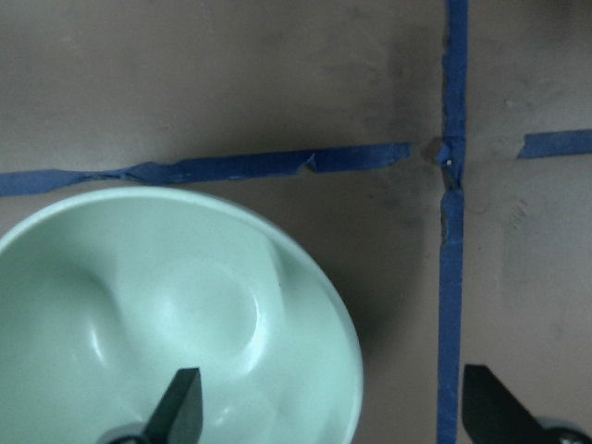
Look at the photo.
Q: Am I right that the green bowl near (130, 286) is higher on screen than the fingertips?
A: yes
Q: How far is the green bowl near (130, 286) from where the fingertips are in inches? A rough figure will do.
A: approximately 4 in
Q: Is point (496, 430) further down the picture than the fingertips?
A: yes
